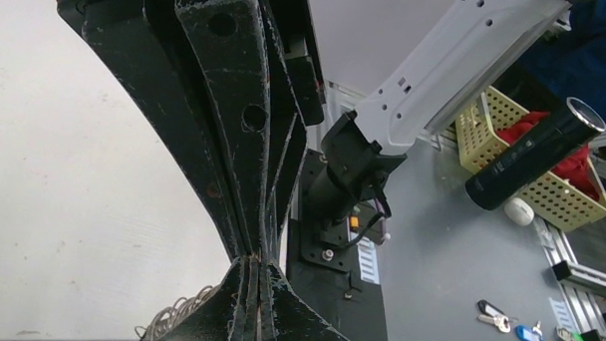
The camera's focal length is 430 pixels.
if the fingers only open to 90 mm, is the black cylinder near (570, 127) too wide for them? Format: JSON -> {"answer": false}
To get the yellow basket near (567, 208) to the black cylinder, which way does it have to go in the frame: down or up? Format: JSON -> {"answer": "up"}
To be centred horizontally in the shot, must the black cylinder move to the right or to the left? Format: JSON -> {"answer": "left"}
